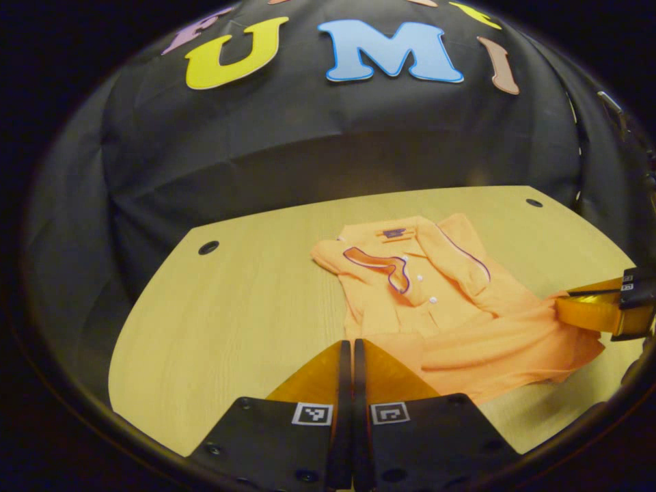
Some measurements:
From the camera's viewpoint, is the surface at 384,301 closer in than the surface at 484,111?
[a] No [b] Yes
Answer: b
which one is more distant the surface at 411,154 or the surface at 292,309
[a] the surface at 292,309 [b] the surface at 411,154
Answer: b
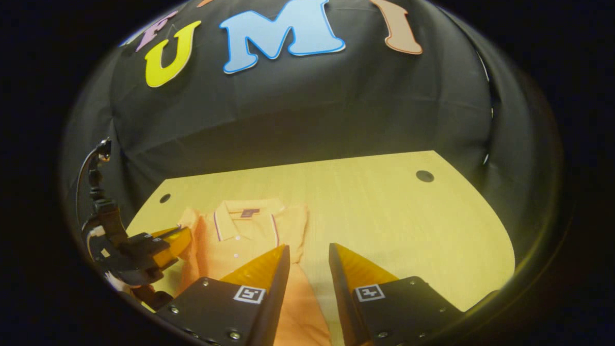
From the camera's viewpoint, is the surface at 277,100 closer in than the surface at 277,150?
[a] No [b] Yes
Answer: b
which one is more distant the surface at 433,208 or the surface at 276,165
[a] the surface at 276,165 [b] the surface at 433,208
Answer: a
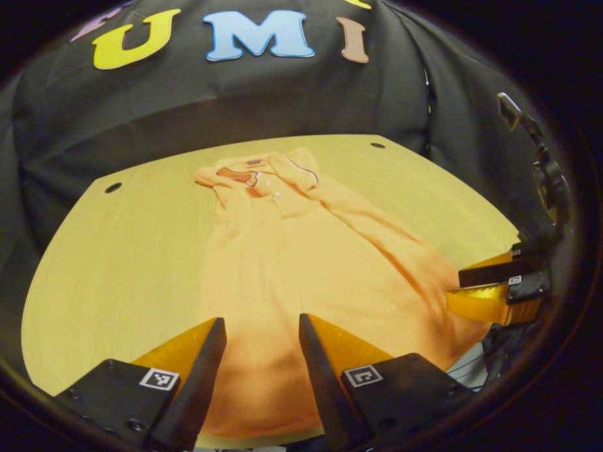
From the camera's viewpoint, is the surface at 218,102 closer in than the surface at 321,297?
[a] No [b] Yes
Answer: a
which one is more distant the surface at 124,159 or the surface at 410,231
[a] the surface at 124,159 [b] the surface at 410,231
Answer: a
